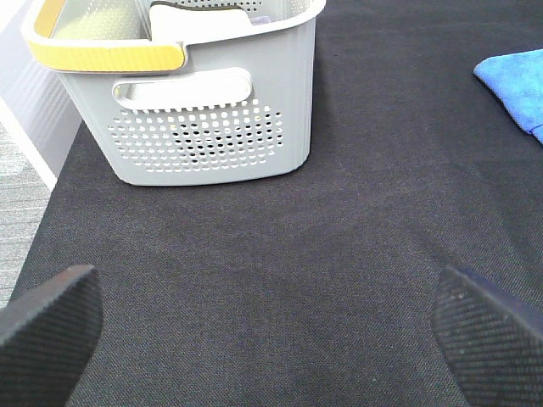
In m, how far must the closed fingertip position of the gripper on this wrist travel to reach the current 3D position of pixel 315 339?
0.258

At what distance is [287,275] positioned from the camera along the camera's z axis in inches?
15.59

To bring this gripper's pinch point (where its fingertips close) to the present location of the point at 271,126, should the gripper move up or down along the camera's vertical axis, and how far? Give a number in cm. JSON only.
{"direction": "up", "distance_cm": 8.9}

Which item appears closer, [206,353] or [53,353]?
[53,353]

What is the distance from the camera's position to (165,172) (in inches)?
17.90

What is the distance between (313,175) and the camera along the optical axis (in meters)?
0.473

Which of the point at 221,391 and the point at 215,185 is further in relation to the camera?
the point at 215,185

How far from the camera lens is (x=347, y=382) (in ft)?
1.087

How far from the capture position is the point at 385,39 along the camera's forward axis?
63.9 cm

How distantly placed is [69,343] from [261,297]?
0.294 m

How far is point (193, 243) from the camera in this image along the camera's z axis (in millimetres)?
429

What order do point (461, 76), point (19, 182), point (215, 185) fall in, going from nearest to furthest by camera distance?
point (215, 185) < point (461, 76) < point (19, 182)

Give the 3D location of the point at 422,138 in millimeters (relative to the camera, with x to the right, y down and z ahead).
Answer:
(179, -55, 495)

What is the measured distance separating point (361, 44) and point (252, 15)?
0.171 m

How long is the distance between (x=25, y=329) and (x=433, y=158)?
17.99 inches

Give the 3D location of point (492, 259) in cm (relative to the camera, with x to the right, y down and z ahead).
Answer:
(20.4, 6.8, 38.8)

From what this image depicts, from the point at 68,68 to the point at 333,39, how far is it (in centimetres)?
43.0

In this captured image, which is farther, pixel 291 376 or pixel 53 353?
pixel 291 376

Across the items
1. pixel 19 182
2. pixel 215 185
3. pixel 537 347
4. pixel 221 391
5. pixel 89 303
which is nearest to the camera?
pixel 537 347

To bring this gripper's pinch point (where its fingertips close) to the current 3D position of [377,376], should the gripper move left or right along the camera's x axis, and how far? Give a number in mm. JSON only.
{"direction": "right", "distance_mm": 85}

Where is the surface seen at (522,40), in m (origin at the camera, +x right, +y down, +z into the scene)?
(0.359, -0.206, 0.601)

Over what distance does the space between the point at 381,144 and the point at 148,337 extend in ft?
1.065

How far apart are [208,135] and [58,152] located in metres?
0.357

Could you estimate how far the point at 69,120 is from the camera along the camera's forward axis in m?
0.672

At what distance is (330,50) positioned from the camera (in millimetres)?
634

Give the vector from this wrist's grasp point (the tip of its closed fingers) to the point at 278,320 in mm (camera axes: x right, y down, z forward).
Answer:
(8, 88, 248)

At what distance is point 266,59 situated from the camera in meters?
0.347
